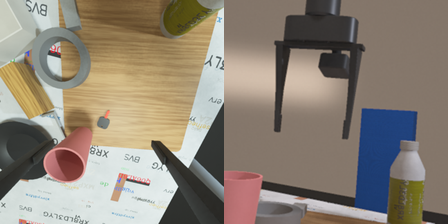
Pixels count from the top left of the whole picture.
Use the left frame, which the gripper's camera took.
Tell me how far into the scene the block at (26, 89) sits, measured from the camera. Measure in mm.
That's 200 millimetres.
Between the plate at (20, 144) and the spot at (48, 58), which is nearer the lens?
The spot at (48, 58) is nearer.
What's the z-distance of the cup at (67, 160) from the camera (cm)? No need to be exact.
Approximately 21 centimetres.
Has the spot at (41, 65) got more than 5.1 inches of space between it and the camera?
Yep.
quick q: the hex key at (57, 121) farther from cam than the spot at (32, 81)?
Yep.
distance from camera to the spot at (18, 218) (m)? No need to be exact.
Somewhere near 0.35 metres.
